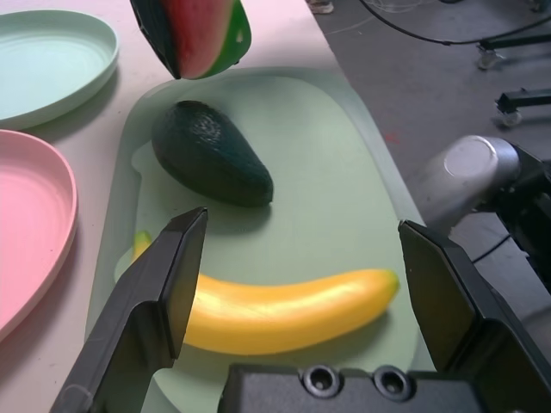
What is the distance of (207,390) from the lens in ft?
0.56

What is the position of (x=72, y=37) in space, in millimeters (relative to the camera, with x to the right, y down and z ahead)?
(-232, -196, 384)

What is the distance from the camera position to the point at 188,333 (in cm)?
16.5

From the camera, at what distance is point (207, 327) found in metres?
0.16

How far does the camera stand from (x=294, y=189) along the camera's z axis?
255 mm

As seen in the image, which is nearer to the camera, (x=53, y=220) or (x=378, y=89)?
(x=53, y=220)

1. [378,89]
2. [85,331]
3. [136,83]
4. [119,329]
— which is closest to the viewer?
[119,329]

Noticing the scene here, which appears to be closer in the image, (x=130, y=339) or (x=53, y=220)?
(x=130, y=339)

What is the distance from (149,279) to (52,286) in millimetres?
169

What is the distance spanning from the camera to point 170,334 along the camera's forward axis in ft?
0.28

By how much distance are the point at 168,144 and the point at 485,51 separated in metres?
2.02

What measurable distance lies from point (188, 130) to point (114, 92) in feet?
0.54

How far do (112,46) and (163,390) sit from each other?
33.9cm

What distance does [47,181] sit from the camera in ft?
0.84

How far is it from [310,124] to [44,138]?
0.23 m

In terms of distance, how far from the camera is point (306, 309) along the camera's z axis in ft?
0.55

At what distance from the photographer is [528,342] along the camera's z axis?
7.1 cm

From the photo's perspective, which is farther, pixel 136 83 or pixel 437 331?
pixel 136 83

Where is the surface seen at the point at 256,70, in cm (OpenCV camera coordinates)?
(-2.1, -14.6, 35.6)

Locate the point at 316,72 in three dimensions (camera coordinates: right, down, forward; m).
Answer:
(0.042, -0.141, 0.350)

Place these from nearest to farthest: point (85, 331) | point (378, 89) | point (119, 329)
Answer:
point (119, 329) < point (85, 331) < point (378, 89)

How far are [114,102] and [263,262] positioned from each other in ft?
0.74

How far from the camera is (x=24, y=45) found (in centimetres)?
37.1
